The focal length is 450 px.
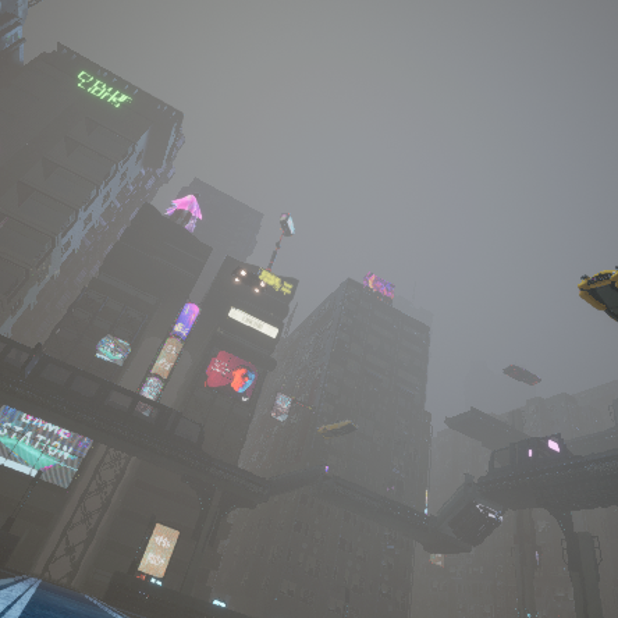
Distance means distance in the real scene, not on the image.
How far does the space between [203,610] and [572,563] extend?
3160cm

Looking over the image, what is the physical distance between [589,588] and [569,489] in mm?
8407

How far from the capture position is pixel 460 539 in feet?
158

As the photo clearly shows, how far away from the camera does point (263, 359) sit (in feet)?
201

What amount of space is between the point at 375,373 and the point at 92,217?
172ft

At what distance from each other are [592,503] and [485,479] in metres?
9.95

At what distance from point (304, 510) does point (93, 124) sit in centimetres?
6829

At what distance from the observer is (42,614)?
8.18 meters

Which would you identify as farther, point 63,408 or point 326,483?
point 326,483

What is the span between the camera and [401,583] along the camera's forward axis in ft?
187

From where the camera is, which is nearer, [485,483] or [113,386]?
[113,386]

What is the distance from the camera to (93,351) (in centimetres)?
5290

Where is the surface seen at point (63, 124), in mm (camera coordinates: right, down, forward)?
(-40049, -30062, 69222)

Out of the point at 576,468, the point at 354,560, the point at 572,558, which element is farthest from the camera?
the point at 354,560

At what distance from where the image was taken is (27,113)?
6711cm

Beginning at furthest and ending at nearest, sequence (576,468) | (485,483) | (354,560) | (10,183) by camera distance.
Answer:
(10,183)
(354,560)
(485,483)
(576,468)

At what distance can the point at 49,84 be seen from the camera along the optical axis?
7156cm

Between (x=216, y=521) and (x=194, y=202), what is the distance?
47317 mm

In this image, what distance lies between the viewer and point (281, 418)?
72.3 metres

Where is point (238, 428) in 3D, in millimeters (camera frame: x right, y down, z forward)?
(-9031, 14903, 57170)

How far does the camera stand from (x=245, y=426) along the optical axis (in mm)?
56208

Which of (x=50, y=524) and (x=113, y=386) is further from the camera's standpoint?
(x=50, y=524)

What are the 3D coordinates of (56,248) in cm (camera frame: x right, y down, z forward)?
(-3680, -889, 6294)
